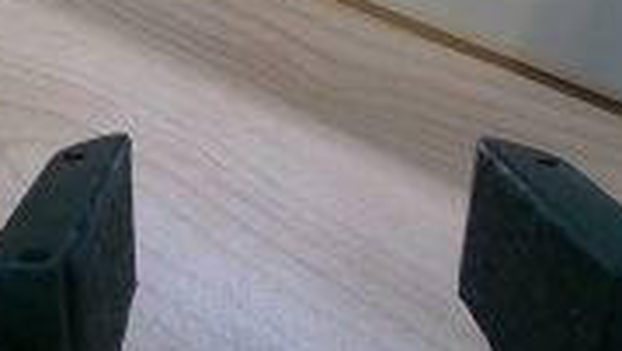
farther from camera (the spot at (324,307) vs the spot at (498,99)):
spot at (498,99)
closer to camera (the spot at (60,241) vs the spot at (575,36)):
spot at (60,241)
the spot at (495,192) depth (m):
0.094
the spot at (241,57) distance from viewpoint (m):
0.176
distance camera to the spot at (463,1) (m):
0.172
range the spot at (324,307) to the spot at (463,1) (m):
0.079
